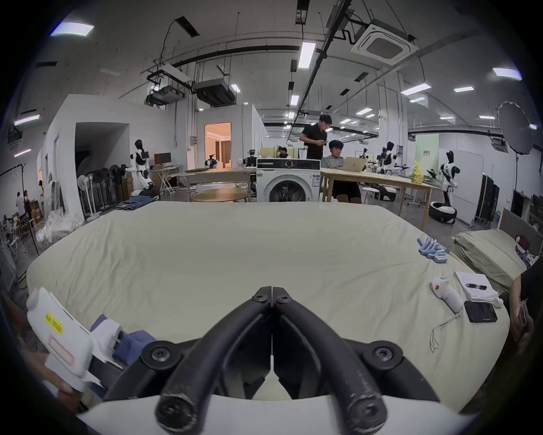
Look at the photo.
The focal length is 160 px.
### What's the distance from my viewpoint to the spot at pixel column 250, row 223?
26.9 inches.

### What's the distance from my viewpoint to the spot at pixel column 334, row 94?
268.4 inches.

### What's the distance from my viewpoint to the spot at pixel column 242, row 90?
261.1 inches.

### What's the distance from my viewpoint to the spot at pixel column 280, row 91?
265.8 inches.

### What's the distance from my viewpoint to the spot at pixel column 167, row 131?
183.4 inches.

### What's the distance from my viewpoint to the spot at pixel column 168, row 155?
184.4 inches.

